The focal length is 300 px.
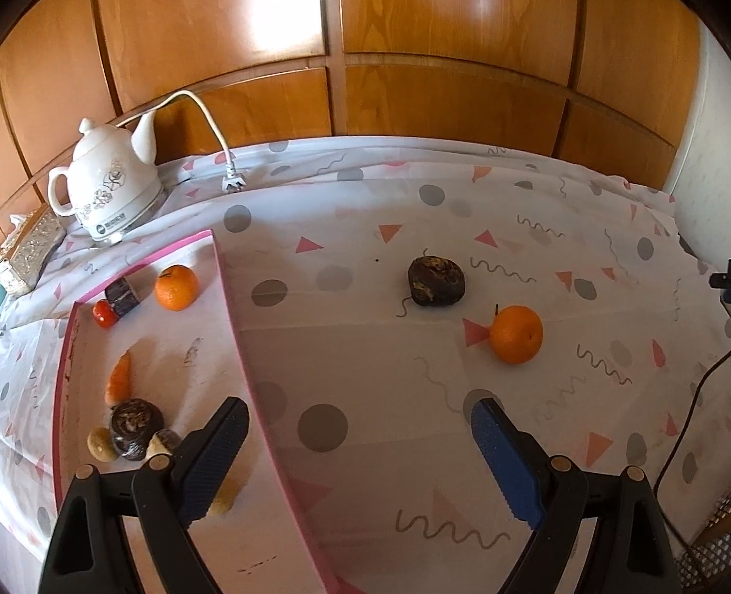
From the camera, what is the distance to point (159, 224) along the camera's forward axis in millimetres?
304

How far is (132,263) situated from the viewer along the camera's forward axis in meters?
0.265

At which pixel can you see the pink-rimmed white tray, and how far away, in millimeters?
(258,495), 135 millimeters

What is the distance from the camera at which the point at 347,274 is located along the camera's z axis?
257 millimetres

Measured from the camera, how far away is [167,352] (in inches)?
7.84

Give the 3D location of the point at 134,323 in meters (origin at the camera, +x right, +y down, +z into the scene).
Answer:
(-0.219, 0.021, 0.219)

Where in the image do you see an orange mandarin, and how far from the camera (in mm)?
(176, 287), 208 mm

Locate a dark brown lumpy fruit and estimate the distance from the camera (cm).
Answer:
(437, 281), 22.4 cm

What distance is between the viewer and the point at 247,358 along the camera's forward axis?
0.199 metres

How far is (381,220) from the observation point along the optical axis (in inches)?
12.29

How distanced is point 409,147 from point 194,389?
41.5 centimetres

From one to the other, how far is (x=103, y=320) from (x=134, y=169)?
0.783 feet

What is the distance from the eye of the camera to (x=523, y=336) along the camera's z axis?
0.595 feet

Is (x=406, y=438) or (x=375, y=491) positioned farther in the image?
(x=406, y=438)

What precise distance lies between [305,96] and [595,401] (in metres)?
0.506

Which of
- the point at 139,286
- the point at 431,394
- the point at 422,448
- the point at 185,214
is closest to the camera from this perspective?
the point at 422,448

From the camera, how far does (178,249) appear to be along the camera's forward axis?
0.822 ft

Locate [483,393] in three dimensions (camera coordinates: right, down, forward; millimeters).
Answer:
(81, 64, 184)

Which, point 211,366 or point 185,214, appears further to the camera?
point 185,214

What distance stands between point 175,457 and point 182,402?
0.136 metres
